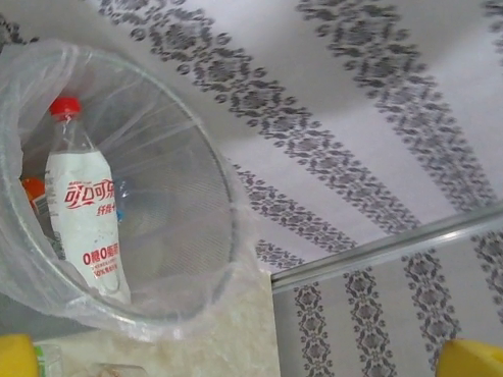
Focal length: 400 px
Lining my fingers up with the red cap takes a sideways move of 171 mm to the left.
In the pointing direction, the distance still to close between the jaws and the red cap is 333 mm.
